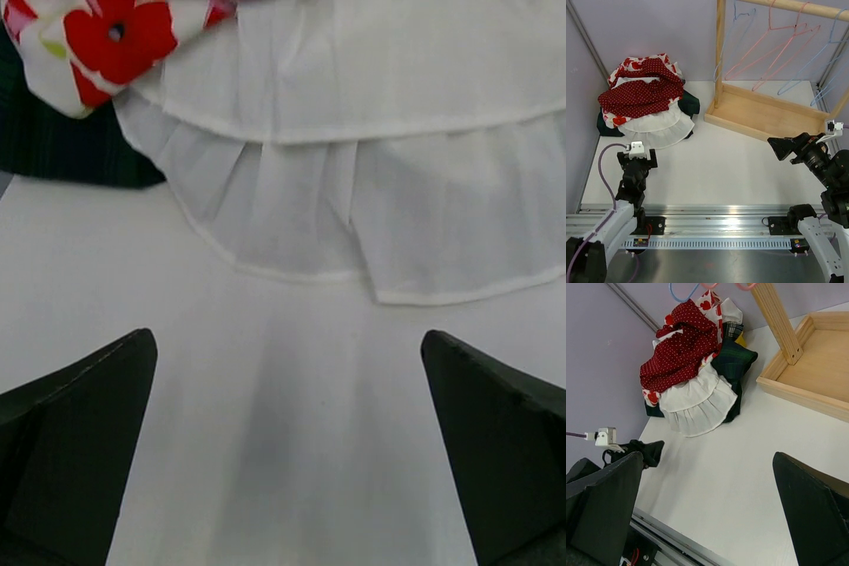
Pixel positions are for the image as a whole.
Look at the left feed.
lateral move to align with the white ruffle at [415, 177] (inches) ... 2.3 right
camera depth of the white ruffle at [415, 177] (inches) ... 8.8
